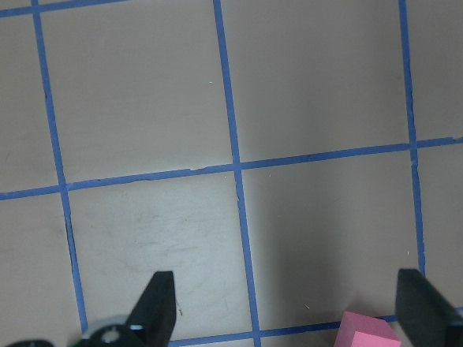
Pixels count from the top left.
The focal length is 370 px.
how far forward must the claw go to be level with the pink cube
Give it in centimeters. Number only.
25.9
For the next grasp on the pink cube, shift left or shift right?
right
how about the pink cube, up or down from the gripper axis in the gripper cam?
down
